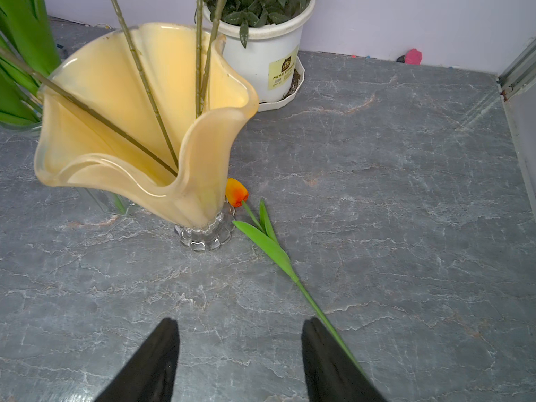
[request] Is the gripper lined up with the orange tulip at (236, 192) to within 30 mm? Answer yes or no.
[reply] no
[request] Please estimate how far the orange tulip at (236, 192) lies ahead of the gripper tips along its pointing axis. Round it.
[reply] Roughly 10 in.
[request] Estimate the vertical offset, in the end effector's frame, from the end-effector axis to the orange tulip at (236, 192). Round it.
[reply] Down 2 in.
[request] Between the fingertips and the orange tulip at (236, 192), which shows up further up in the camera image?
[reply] The orange tulip at (236, 192).
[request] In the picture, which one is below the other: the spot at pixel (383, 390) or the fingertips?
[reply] The spot at pixel (383, 390).
